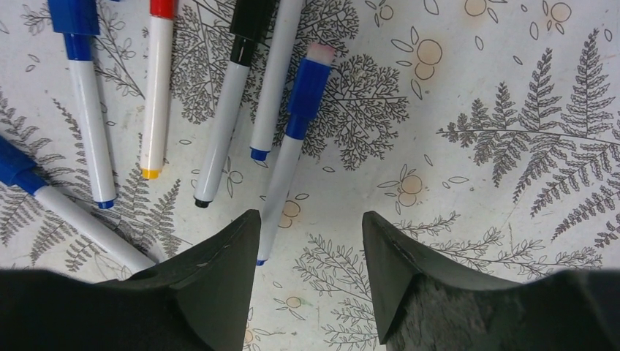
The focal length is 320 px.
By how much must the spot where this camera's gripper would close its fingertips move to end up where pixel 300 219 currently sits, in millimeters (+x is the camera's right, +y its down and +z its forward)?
(-6, 3, 14)

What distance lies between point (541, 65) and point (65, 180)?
234mm

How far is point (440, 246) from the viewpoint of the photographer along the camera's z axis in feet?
0.536

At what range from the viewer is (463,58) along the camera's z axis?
134 millimetres

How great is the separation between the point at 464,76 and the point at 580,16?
0.048m

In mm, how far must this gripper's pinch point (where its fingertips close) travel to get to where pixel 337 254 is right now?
32

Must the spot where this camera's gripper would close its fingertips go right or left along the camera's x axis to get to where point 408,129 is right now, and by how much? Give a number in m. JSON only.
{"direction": "right", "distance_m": 0.044}

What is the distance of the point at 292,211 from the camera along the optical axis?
16.2 cm

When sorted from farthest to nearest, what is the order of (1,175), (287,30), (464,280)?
(1,175)
(287,30)
(464,280)

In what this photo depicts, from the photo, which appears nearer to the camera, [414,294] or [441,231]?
[414,294]

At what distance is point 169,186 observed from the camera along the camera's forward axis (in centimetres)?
16.1

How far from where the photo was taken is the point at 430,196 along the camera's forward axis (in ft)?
0.508

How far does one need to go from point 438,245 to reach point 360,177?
0.182ft

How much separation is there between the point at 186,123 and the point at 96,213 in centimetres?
7.6

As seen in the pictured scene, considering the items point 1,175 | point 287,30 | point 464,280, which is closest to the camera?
point 464,280

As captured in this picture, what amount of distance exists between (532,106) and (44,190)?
23.6 cm

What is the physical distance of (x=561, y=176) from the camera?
14.7 cm

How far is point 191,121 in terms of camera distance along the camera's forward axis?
14.9cm

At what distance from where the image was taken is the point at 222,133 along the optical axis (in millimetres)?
143

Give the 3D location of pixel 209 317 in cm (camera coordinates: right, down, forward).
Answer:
(-2.6, 3.5, 7.9)

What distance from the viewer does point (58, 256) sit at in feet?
0.592

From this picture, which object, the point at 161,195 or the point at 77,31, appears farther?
the point at 161,195

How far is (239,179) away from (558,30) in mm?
153

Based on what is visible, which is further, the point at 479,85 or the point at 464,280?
the point at 479,85

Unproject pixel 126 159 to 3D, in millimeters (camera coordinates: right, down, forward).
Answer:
(-94, -10, 158)

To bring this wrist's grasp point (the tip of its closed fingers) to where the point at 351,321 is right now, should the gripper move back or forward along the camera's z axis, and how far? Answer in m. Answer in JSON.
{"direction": "forward", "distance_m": 0.033}

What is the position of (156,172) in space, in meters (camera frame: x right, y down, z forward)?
(-0.076, -0.003, 0.152)
